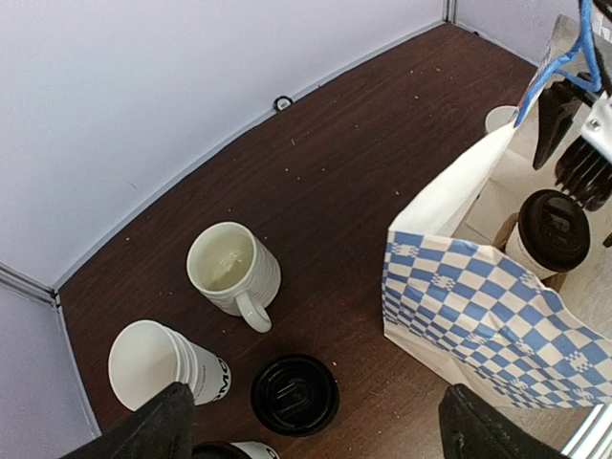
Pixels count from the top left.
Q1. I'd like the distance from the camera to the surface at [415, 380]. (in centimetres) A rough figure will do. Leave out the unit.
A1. 34

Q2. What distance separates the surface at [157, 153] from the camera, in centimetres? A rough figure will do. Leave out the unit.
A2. 51

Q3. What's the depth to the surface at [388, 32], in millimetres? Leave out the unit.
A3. 637

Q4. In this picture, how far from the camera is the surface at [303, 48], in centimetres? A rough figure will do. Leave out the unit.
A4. 55

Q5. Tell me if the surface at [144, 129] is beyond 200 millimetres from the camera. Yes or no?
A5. Yes

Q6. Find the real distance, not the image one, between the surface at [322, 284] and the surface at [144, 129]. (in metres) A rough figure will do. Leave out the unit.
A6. 0.38

